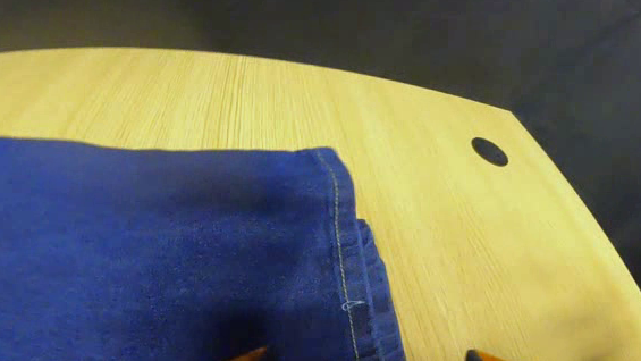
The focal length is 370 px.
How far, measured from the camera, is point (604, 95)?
454 mm

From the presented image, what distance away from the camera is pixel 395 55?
435 millimetres

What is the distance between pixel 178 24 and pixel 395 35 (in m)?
0.263

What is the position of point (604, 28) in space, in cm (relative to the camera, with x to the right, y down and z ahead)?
(39.2, -26.5, 36.2)

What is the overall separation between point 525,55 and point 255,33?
0.361m

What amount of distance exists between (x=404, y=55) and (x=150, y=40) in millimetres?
323

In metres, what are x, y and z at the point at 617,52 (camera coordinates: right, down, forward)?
(0.439, -0.240, 0.385)

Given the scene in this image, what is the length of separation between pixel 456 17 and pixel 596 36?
0.231 m

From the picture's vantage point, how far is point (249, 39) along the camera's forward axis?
404 mm

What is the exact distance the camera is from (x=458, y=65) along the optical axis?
1.467 ft

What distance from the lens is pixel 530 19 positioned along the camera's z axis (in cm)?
37.2

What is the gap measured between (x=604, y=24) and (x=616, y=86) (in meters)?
0.137

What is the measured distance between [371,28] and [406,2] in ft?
0.185

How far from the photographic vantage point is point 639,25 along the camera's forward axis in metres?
0.330

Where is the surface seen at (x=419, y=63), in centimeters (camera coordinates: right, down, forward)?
(12.5, -17.9, 44.5)

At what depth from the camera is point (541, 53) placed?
0.417m

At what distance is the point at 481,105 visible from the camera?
50.3 centimetres

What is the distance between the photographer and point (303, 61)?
442 mm
